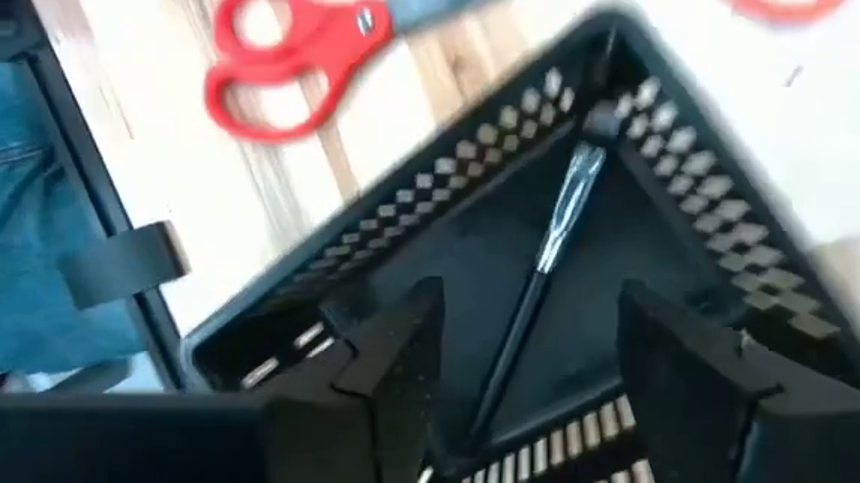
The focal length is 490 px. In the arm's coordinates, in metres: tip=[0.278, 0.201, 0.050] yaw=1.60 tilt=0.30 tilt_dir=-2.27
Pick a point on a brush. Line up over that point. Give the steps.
Brush: pixel (548, 249)
Spot straight below the gripper: (550, 242)
Error right in the image ≈ -0.001 m
Error up in the image ≈ -0.002 m
Image right, in the arm's axes = (cos(yaw), sin(yaw)) = (cos(1.60), sin(1.60)) = (-0.029, 1.000)
Image up, in the arm's axes = (-sin(yaw), cos(yaw)) = (-1.000, -0.029)
Move = error right * image right + error up * image up = -0.001 * (-0.029, 1.000) + (-0.002) * (-1.000, -0.029) = (0.002, -0.001) m
New position = tip + move = (0.278, 0.201) + (0.002, -0.001) = (0.280, 0.200) m
Length of the move = sqrt(0.002^2 + (-0.001)^2) = 0.002 m
Lined up to begin with (within 0.02 m)? 0.002 < 0.02, so yes
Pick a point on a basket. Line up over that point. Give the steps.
Basket: pixel (706, 249)
Spot straight below the gripper: (550, 242)
Error right in the image ≈ 0.049 m
Error up in the image ≈ 0.001 m
Image right, in the arm's axes = (cos(yaw), sin(yaw)) = (cos(1.60), sin(1.60)) = (-0.029, 1.000)
Image up, in the arm's axes = (-sin(yaw), cos(yaw)) = (-1.000, -0.029)
Move = error right * image right + error up * image up = 0.049 * (-0.029, 1.000) + 0.001 * (-1.000, -0.029) = (-0.002, 0.049) m
New position = tip + move = (0.278, 0.201) + (-0.002, 0.049) = (0.276, 0.250) m
Length of the move = sqrt((-0.002)^2 + 0.049^2) = 0.049 m
Lined up to begin with (within 0.02 m)? 0.049 >= 0.02, so no
